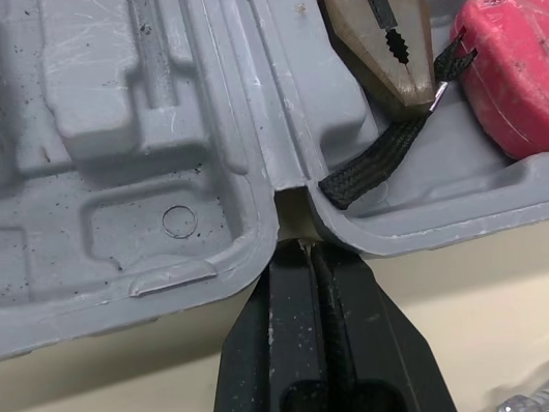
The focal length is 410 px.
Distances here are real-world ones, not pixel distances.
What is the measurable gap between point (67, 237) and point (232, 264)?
44 mm

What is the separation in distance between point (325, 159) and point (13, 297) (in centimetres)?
7.5

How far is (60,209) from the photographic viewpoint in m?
0.096

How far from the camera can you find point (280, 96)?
9.0cm

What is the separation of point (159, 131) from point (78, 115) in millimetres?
17

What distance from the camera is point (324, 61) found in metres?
0.095

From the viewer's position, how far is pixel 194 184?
100 millimetres

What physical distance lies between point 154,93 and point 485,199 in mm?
79

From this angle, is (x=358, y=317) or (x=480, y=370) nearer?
(x=358, y=317)

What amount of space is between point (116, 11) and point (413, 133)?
0.247ft

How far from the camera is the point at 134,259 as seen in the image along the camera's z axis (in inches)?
3.71

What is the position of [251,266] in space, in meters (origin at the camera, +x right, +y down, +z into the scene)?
(-0.004, 0.011, 0.075)

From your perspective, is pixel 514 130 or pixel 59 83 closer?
pixel 59 83

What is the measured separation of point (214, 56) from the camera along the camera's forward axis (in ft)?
0.305

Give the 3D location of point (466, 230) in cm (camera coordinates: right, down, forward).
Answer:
(4.0, 0.5, 8.4)

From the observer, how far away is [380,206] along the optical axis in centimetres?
10.1

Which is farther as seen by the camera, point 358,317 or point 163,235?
point 163,235

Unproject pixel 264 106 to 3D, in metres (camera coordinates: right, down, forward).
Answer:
(-0.002, -0.022, 0.089)

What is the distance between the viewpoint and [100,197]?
9.8 centimetres

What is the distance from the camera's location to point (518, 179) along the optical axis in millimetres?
93

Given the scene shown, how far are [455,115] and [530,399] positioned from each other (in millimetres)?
75
